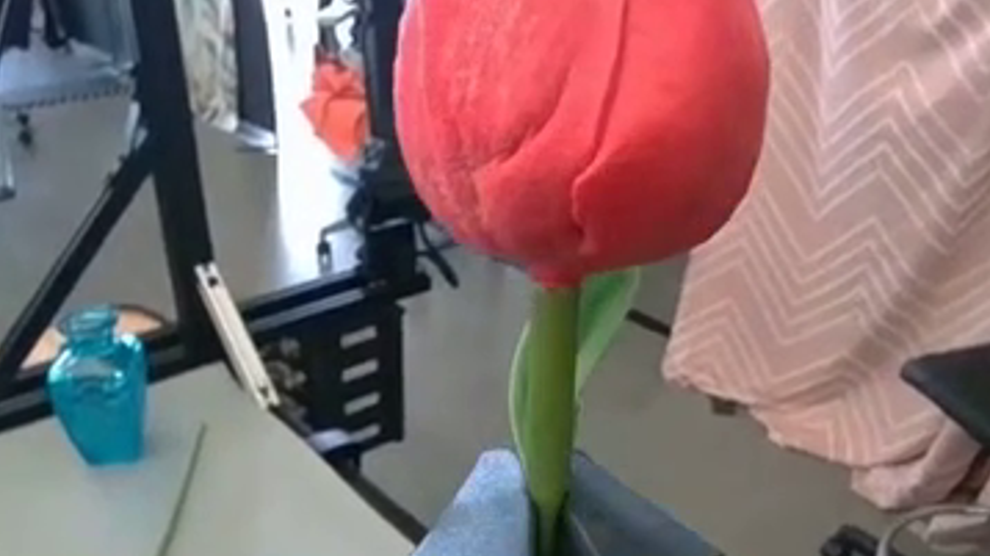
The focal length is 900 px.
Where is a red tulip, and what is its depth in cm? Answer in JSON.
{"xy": [579, 51], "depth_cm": 8.2}
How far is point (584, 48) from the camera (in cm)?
8.2
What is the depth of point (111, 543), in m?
0.654
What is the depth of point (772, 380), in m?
2.241
